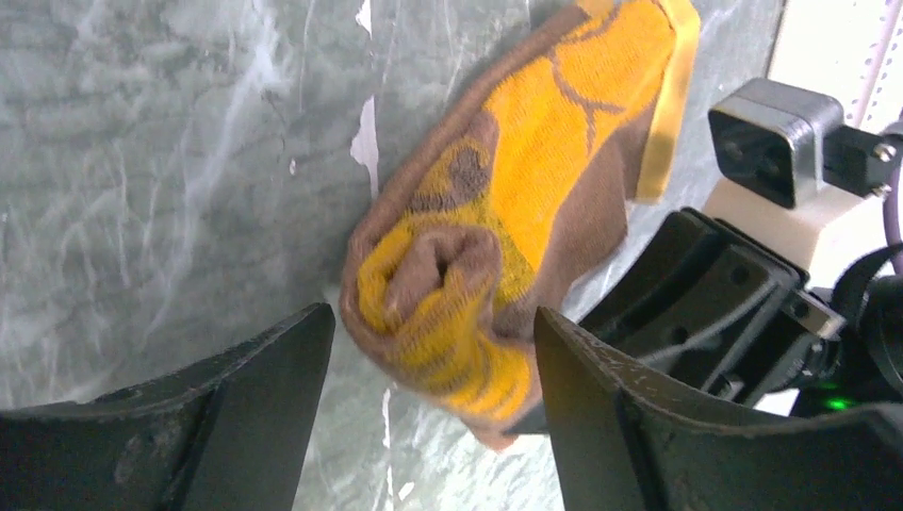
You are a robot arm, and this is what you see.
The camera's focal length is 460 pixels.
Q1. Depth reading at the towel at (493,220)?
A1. 169 millimetres

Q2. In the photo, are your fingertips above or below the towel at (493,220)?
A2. Below

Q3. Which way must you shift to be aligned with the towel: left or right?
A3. Right

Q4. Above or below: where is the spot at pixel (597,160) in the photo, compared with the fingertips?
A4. Above

